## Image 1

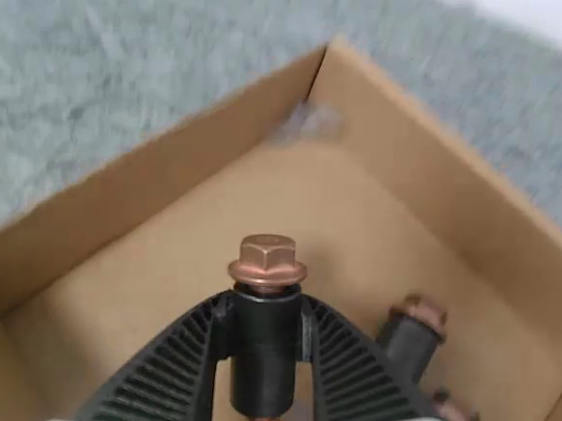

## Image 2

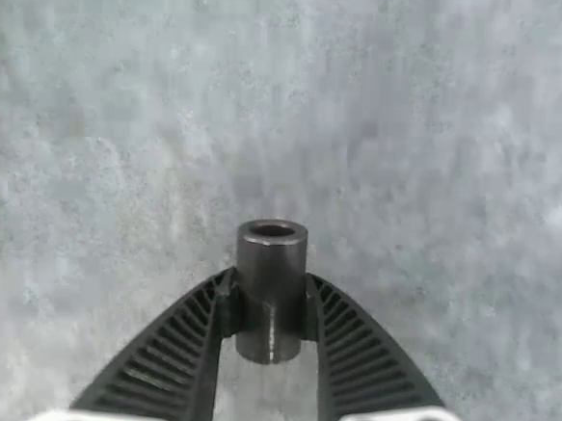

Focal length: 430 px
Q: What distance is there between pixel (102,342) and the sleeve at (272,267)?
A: 2.8in
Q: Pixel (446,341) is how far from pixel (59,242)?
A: 5.2in
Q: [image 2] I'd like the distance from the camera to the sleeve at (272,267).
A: 4.5in
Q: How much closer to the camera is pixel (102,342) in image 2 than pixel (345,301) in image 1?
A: 1.5in
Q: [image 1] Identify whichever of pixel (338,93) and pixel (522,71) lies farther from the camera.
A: Pixel (522,71)
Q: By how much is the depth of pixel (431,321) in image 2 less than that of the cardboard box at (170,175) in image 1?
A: 1.5in
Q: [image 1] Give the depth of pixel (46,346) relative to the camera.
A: 6.3in
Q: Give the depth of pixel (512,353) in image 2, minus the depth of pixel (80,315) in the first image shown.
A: -1.1in
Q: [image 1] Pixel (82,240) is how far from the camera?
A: 6.6in
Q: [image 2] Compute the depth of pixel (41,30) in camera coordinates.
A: 6.1in
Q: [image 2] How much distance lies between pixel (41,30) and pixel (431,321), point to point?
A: 6.5in
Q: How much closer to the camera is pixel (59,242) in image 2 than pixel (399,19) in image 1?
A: 5.2in
